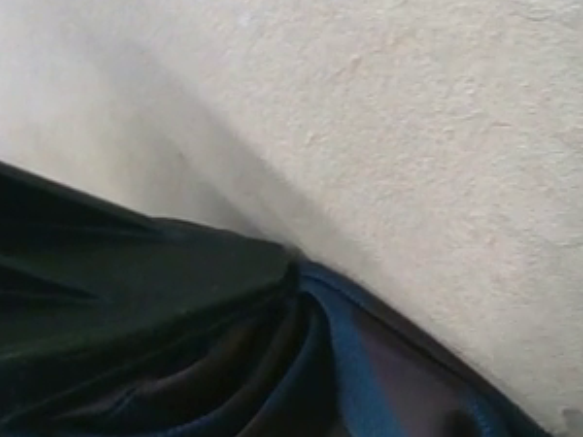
Q: Find the depth of the spot at (x=63, y=101). Report lengths in cm. Tell me briefly.
A: Depth: 28.3cm.
Q: I need to know: is the spot at (x=133, y=235) nearer the camera than the spot at (x=16, y=156) is? Answer yes or no.
A: Yes
Q: Would you say the spot at (x=543, y=222) sits under 6cm away from the camera? Answer yes or no.
A: No
Q: Give me the depth of the spot at (x=383, y=335). Report lengths in cm. Tell me briefly.
A: 16.9cm.
Q: how far is it the spot at (x=243, y=109) to the spot at (x=187, y=364)
Report lengths in cm. Tell me briefly.
A: approx 5.6cm
Q: i need the depth for the spot at (x=187, y=364)
Report lengths in cm. Tell me briefly.
A: Roughly 17.5cm.
Q: the spot at (x=243, y=109) further than 40cm from cam
Answer yes or no.
A: No
Q: The spot at (x=63, y=101) is how far from the spot at (x=383, y=335) (cm)? Tell me briefly.
A: ~15.5cm
